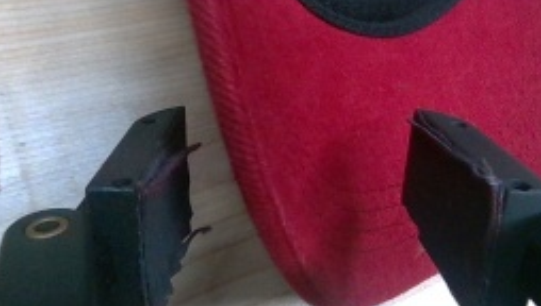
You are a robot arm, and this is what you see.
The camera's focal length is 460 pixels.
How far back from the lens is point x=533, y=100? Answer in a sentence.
Point x=533, y=100 sits 16.8 cm from the camera.
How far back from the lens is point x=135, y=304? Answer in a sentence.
Point x=135, y=304 sits 7.6 cm from the camera.
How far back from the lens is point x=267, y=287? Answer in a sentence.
Point x=267, y=287 sits 13.4 cm from the camera.
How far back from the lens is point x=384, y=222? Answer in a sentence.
Point x=384, y=222 sits 13.5 cm from the camera.
